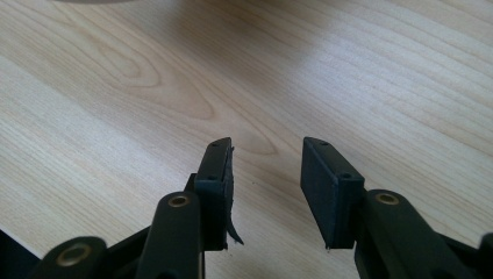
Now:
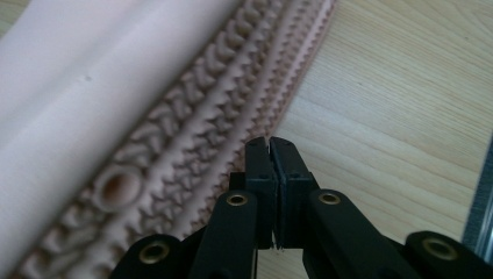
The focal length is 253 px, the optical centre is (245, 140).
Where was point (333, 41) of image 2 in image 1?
out of view
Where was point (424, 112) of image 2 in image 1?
out of view
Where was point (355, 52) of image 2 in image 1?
out of view
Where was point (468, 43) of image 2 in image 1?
out of view
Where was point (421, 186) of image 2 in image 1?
out of view
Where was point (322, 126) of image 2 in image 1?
[470, 15]
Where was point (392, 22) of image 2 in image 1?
out of view
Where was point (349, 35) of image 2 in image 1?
out of view
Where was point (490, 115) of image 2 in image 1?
out of view
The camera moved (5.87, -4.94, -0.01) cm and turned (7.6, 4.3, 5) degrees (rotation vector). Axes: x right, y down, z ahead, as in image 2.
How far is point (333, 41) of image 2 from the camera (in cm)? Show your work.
In image 1: out of view, so can't triangulate
Depth ≈ 16.5 cm
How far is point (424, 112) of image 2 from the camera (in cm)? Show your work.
In image 1: out of view, so can't triangulate
Depth ≈ 15.5 cm
